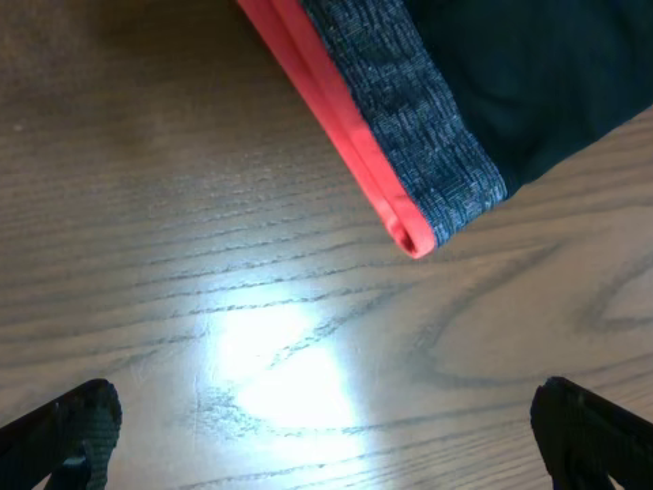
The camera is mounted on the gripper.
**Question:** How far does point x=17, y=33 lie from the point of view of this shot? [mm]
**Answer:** 151 millimeters from the camera.

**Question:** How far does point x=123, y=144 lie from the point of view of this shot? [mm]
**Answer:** 166 millimeters from the camera.

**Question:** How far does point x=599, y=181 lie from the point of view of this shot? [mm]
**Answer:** 210 millimeters from the camera.

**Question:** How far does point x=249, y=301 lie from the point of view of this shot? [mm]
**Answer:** 191 millimeters from the camera.

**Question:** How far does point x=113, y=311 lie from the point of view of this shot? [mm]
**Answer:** 181 millimeters from the camera.

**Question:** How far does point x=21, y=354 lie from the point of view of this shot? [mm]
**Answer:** 178 millimeters from the camera.

